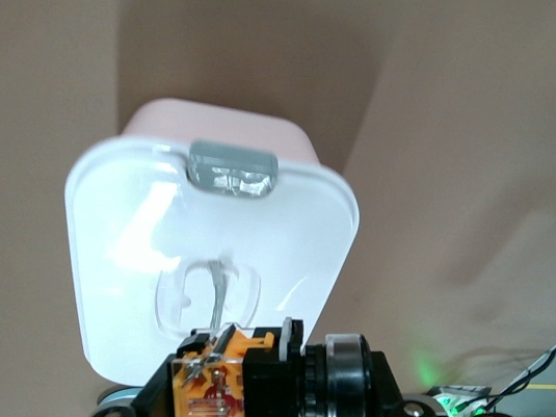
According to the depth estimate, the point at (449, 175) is 51 cm from the camera.
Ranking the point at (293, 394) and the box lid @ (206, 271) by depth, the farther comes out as the box lid @ (206, 271).
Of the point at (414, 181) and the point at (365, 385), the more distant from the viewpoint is the point at (414, 181).
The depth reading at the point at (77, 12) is 37 cm.
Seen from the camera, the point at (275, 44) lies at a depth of 40 cm.
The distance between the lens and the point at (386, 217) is 55 cm.
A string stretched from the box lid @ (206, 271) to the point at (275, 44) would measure 23 cm.
